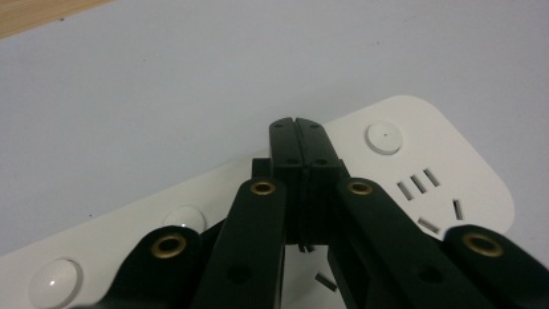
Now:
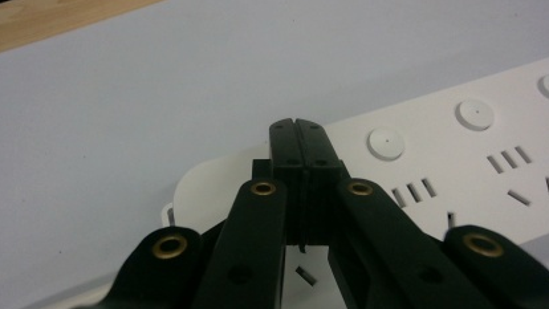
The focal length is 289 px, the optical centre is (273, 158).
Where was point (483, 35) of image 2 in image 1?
[349, 64]
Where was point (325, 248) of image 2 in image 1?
on the gripper
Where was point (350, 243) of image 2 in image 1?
on the gripper
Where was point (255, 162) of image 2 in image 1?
on the gripper
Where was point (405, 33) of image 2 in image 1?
[269, 67]
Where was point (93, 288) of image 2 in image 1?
out of view
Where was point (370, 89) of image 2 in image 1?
[222, 137]
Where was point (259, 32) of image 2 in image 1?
[107, 76]
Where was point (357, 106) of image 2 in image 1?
[204, 160]
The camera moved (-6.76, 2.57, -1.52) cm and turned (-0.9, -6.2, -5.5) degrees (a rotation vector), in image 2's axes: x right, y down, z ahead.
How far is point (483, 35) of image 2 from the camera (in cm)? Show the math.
Match in image 1: (349, 64)
Lens distortion: small
Without the rotation = (349, 64) rotated by (0.9, 6.2, 5.5) degrees = (393, 65)
Disparity in x = 393 − 483 = -90 px
Pixels from centre = 393 − 273 = 120 px
Depth = (focal length × move right − pixels from centre × move ahead) ÷ disparity = (289 × (-6.76) − 120 × (-1.52)) ÷ (-90) = (-1953.64 − (-182.4)) ÷ (-90) = -1771.24 ÷ (-90) = 19.7 cm
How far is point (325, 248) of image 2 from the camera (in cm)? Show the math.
Match in image 1: it moves with the camera, so can't triangulate
Depth by eye ≈ 9.4 cm
